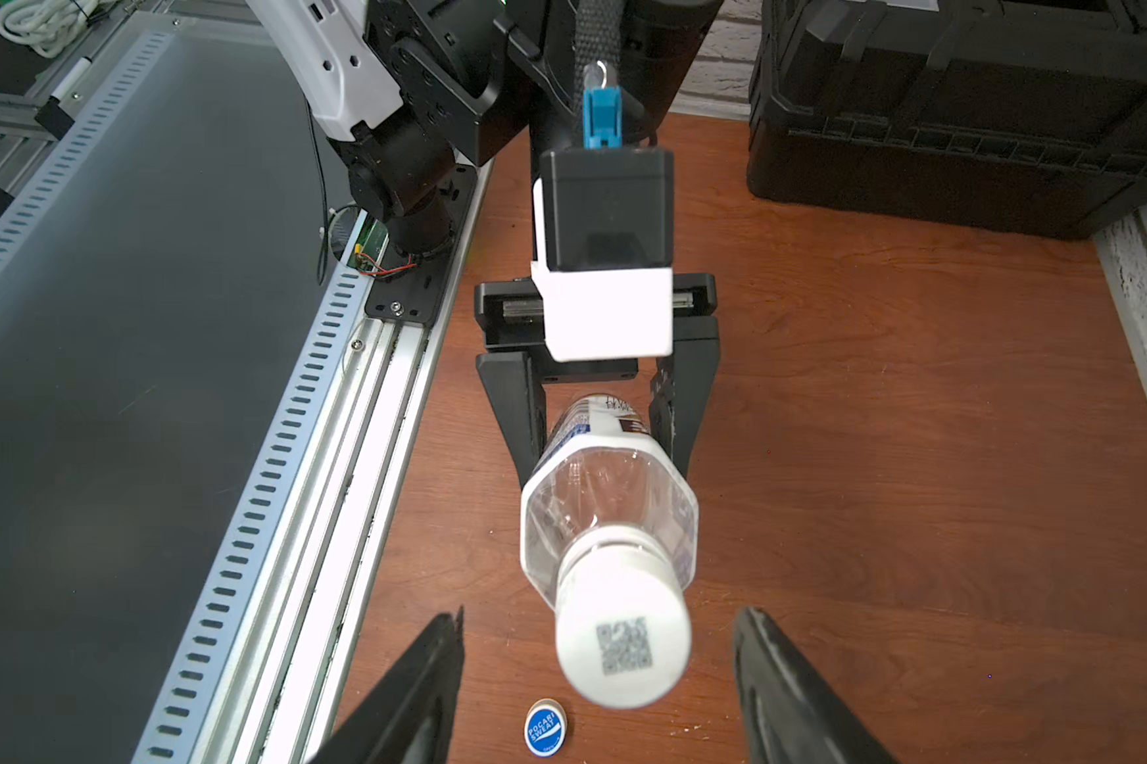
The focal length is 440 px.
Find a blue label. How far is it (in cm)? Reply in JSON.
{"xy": [546, 730], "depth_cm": 32.7}
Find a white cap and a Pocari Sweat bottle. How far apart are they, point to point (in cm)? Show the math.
White cap: at (621, 612), depth ≈ 8.8 cm
Pocari Sweat bottle: at (608, 544), depth ≈ 9.9 cm
Difference across the image ≈ 0.9 cm
Depth difference = 9.9 - 8.8 = 1.1 cm
Straight-line distance = sqrt(difference across the image^2 + depth difference^2) = sqrt(0.9^2 + 1.1^2) = 1.4 cm
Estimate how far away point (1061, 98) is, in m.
0.375
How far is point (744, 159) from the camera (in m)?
0.532
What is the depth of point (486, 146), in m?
0.223
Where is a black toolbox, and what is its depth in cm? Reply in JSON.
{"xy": [985, 113], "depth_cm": 39.4}
